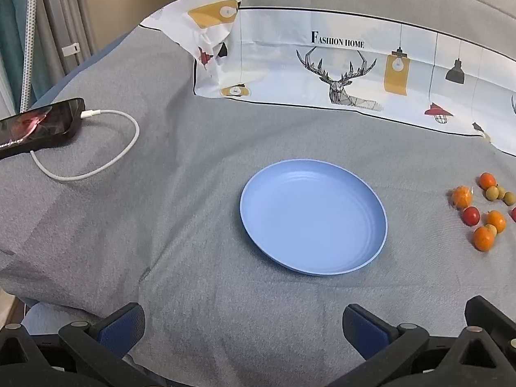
If you were moving the phone instead, would you move it left or right, as the camera sees it, to put it dead centre? -> right
If the small red tomato at pixel (471,215) and the phone were towed in a line straight toward the camera, would the small red tomato at pixel (471,215) be in front? -> no
Would a line sliding down from the top of the photo reach the orange at pixel (483,237) before the phone? -> no
After rotating the frame by 180°, which direction from the small red tomato at pixel (471,215), right or left, would you look to find the phone? -> right
Would the phone have a bigger row number than the small red tomato at pixel (471,215) in an image array where row 0 is the top? -> no
